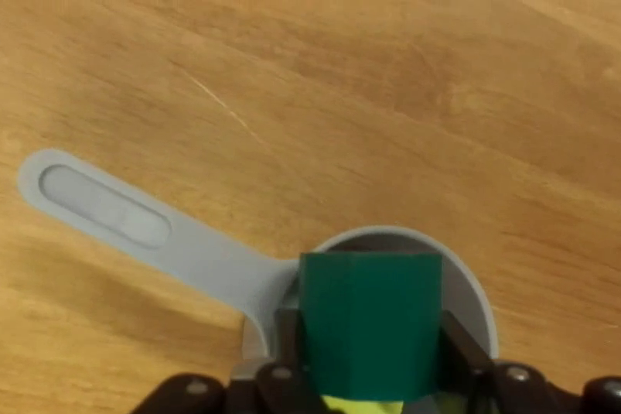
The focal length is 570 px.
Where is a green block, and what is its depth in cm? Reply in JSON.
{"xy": [369, 292], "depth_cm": 14.6}
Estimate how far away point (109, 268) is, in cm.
22.2
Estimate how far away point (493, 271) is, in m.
0.272
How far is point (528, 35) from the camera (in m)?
0.282
